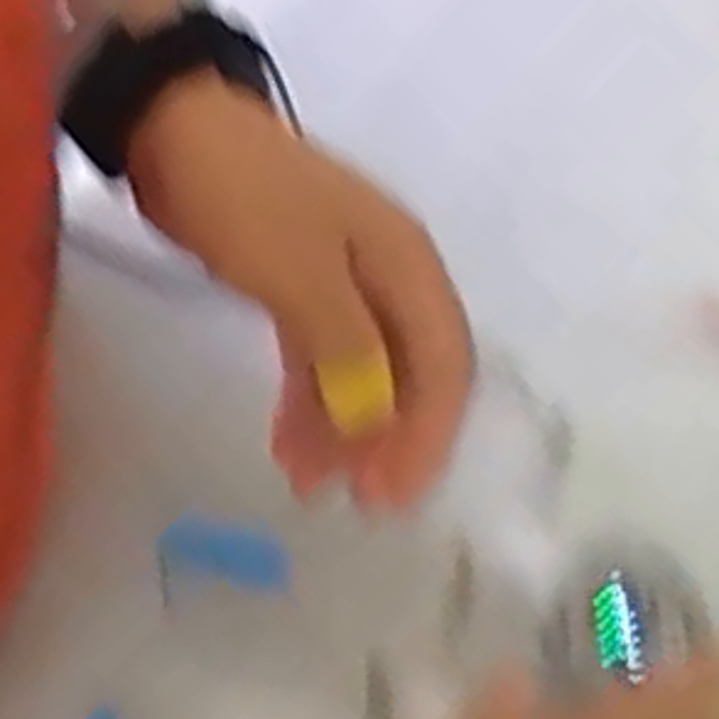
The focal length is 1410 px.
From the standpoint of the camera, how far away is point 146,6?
402mm

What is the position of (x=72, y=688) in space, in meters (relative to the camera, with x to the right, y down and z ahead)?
(-0.110, 0.124, 0.543)

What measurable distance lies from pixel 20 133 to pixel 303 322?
11.6cm

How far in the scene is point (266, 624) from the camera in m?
0.54

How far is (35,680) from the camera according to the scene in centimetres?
54.6

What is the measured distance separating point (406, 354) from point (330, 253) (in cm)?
4.0

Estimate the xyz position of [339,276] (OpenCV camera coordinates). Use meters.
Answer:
(-0.006, -0.024, 0.399)

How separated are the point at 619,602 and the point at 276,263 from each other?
7.18 inches

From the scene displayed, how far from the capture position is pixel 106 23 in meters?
0.40

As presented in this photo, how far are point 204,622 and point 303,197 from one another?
20.9cm

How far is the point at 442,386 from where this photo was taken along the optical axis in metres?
0.41

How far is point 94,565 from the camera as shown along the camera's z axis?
1.833 feet

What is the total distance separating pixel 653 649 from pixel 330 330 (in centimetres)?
17.4

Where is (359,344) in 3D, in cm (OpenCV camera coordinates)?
(0.0, -0.5, 40.3)

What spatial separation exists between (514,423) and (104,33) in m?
0.23

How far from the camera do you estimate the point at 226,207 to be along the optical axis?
0.40m

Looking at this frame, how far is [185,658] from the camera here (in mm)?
538

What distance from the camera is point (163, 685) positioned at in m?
0.54
